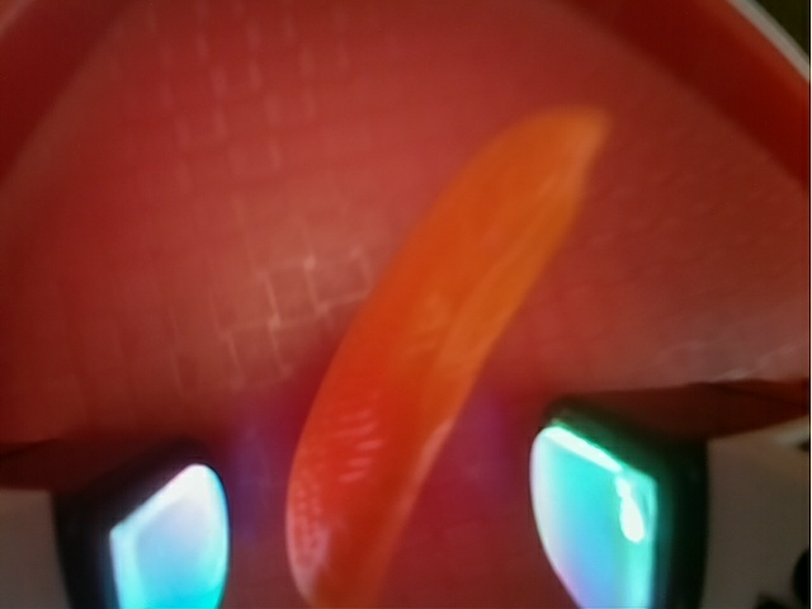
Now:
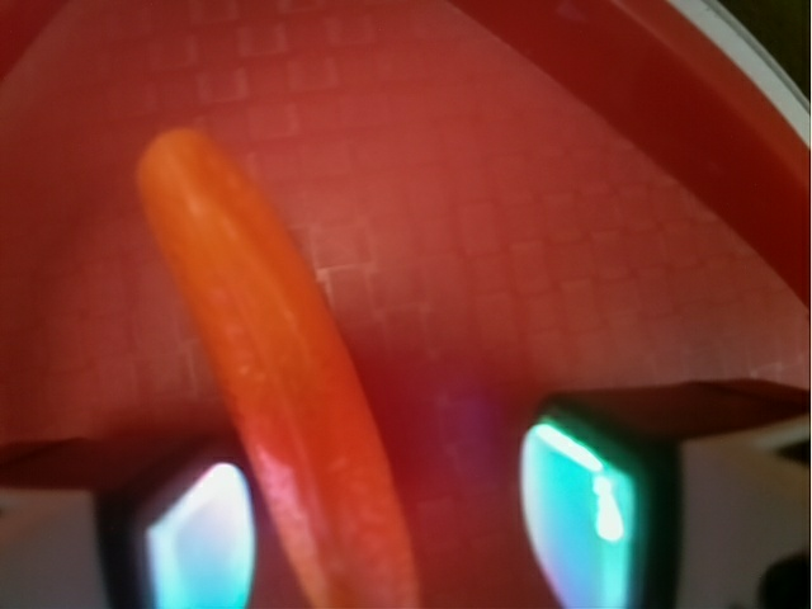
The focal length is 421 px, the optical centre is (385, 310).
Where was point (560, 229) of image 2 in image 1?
[647, 169]
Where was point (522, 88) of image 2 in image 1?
[598, 47]
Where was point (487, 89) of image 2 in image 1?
[570, 48]
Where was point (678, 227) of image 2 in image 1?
[741, 164]
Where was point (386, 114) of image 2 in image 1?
[486, 74]
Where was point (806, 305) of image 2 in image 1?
out of view
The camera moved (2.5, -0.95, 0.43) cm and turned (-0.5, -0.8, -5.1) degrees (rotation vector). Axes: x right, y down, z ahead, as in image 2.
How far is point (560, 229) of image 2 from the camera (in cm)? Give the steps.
In image 1: (647, 169)
Lens distortion: too large to triangulate
Depth ≈ 7.8 cm
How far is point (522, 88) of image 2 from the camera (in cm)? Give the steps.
In image 1: (598, 47)
Lens distortion: too large to triangulate
Depth ≈ 7.8 cm
